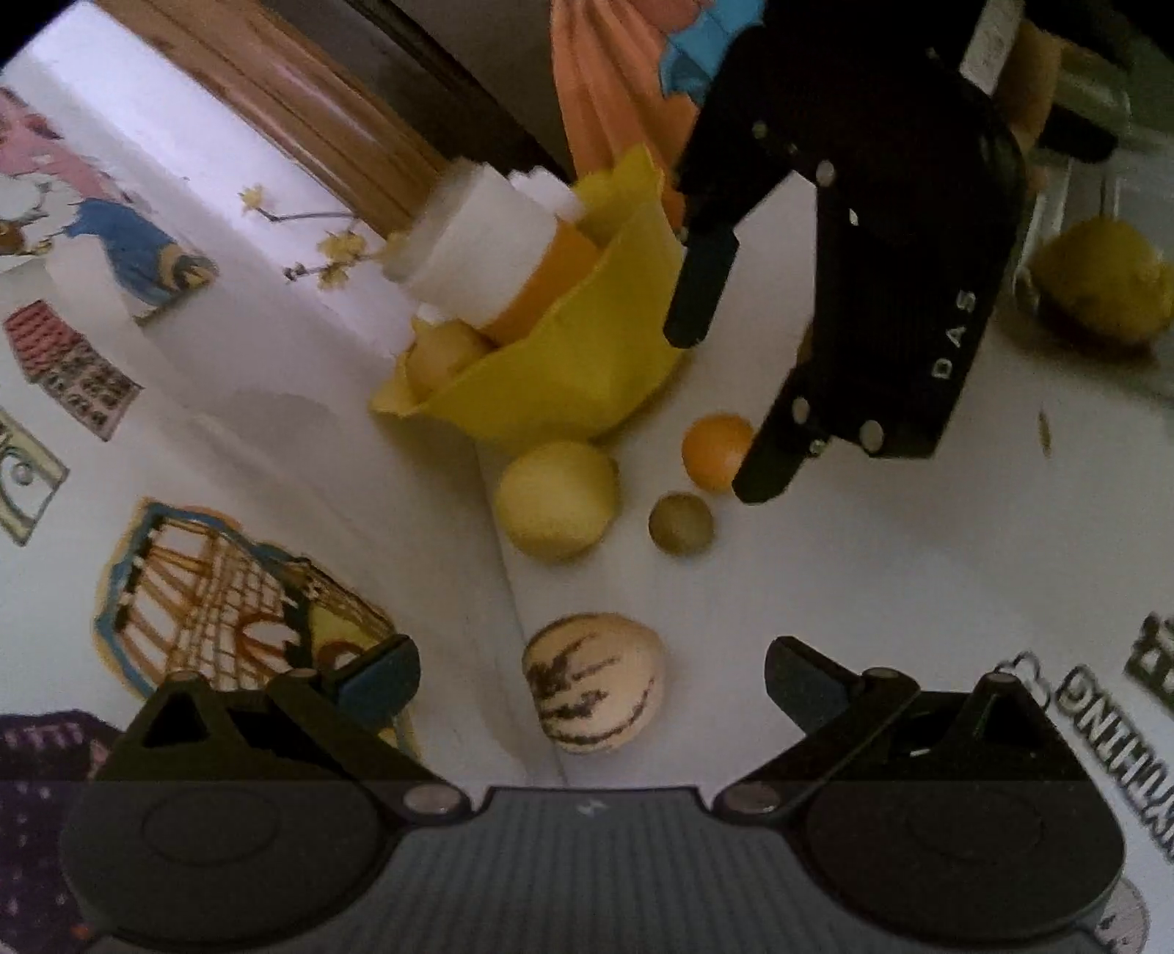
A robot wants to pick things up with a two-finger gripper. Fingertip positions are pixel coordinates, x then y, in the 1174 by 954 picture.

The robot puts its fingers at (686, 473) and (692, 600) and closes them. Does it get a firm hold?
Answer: No

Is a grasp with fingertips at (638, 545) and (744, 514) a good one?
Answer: Yes

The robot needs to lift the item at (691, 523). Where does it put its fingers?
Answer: [[657, 598], [712, 470]]

